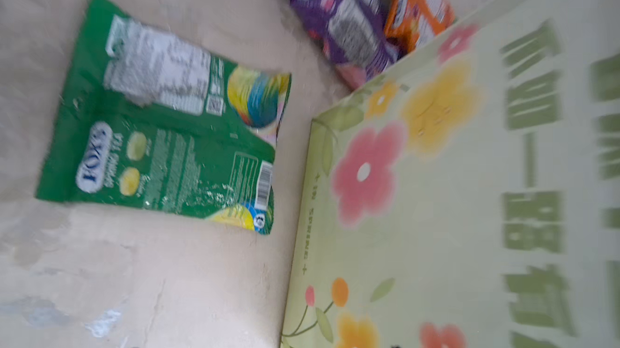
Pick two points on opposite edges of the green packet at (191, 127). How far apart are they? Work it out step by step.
True size ≈ 15.5 cm
Endpoints: (61, 94), (274, 148)
Size in pixels = √((274 - 61)² + (148 - 94)²) = 220 px
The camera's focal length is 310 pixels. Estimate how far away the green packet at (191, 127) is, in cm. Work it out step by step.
Depth = focal length · true size / size in pixels = 310 · 15.5 / 220 = 21.8 cm
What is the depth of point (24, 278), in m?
0.194
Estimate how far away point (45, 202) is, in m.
0.205
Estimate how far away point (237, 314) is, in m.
0.252
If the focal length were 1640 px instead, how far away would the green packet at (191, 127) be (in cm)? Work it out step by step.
Depth = focal length · true size / size in pixels = 1640 · 15.5 / 220 = 115.5 cm
